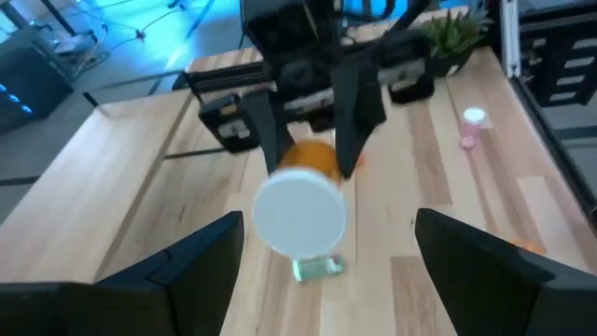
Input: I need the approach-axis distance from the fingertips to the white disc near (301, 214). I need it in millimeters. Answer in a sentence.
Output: That'd be 28 mm.
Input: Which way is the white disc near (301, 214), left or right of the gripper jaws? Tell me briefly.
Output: Left, as far as I can tell.
